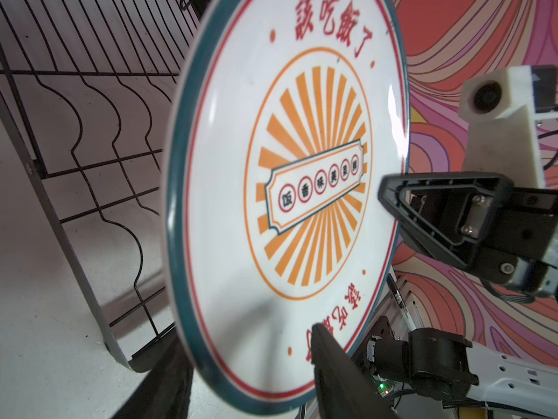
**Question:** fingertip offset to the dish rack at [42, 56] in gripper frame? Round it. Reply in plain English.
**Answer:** The TCP reaches the dish rack after a tool-frame translation of 7 inches to the left, 4 inches up and 7 inches forward.

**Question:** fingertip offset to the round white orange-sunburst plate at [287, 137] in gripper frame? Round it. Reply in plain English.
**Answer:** The TCP reaches the round white orange-sunburst plate after a tool-frame translation of 1 inch to the right, 3 inches up and 1 inch forward.

